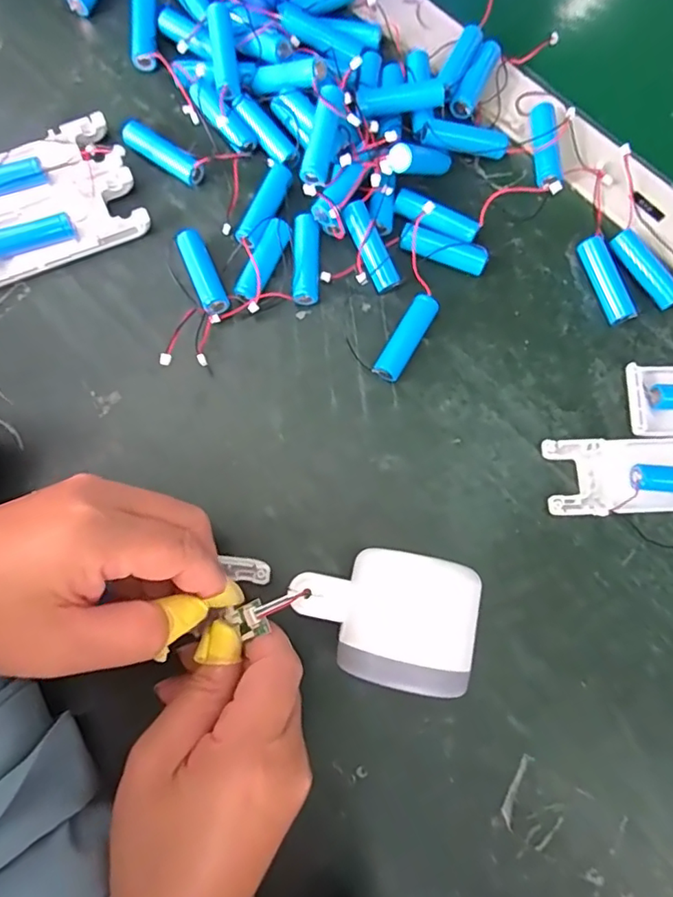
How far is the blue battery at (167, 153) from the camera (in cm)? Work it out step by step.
Edges: (122, 128), (202, 179)
Actual size ≈ 5.6 cm
Size in the image = √((202 − 122)² + (179 − 128)²) = 95 px
Focal length ≈ 550 px
Depth = focal length × actual size ÷ size in the image = 550 × 5.6 ÷ 95 = 32.4 cm
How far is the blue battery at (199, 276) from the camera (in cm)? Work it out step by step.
Edges: (183, 229), (220, 314)
Actual size ≈ 5.2 cm
Size in the image = √((220 − 183)² + (314 − 229)²) = 93 px
Depth = focal length × actual size ÷ size in the image = 550 × 5.2 ÷ 93 = 30.8 cm
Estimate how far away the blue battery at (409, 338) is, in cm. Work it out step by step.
Edges: (431, 296), (382, 378)
Actual size ≈ 5.3 cm
Size in the image = √((431 − 382)² + (378 − 296)²) = 96 px
Depth = focal length × actual size ÷ size in the image = 550 × 5.3 ÷ 96 = 30.4 cm
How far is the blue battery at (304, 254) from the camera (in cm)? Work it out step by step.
Edges: (307, 213), (305, 306)
Actual size ≈ 5.3 cm
Size in the image = √((307 − 305)² + (306 − 213)²) = 93 px
Depth = focal length × actual size ÷ size in the image = 550 × 5.3 ÷ 93 = 31.3 cm
